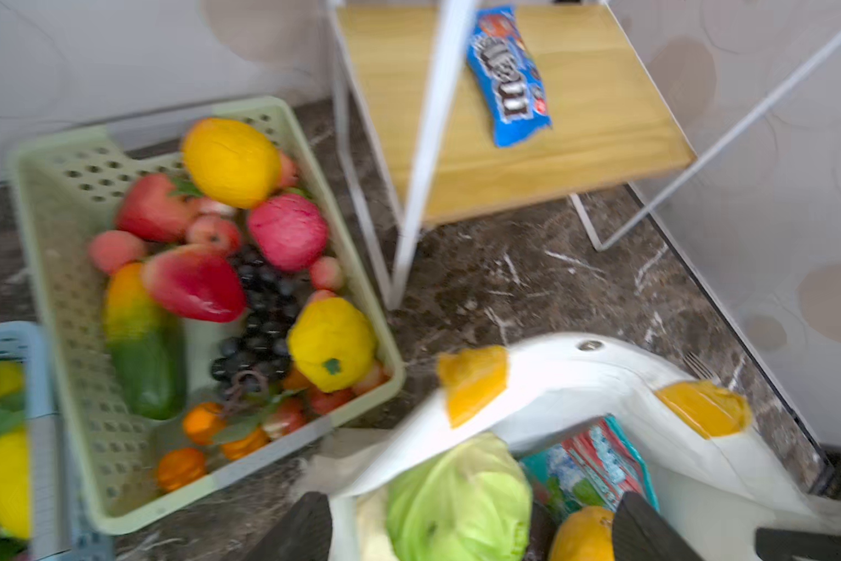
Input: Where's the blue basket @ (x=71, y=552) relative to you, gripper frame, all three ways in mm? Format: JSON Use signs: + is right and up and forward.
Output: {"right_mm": -246, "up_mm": -142, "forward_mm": 81}
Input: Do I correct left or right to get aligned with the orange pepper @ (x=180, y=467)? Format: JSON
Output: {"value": "left"}
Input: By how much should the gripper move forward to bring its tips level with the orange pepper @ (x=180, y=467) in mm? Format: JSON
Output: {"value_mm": 145}
